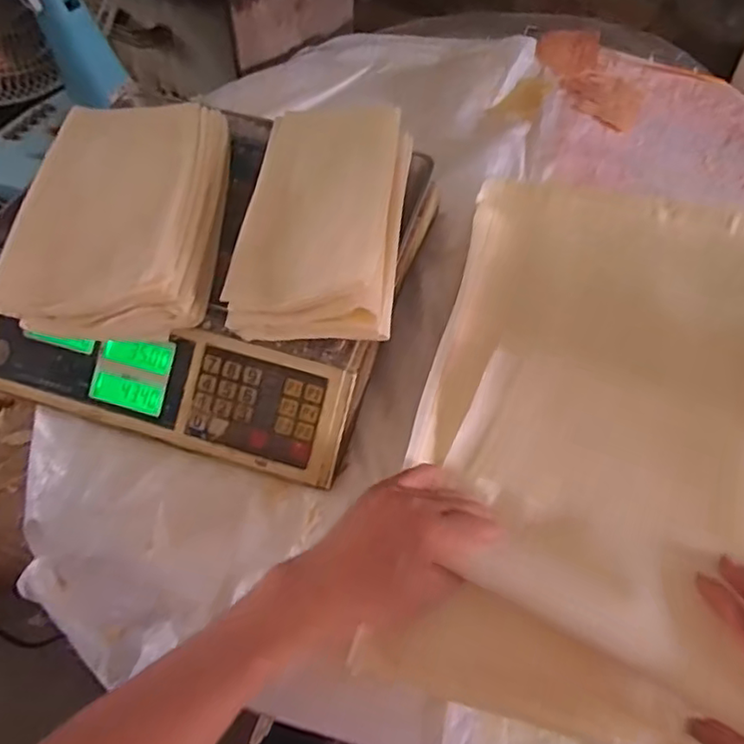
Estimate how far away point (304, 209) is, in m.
0.481
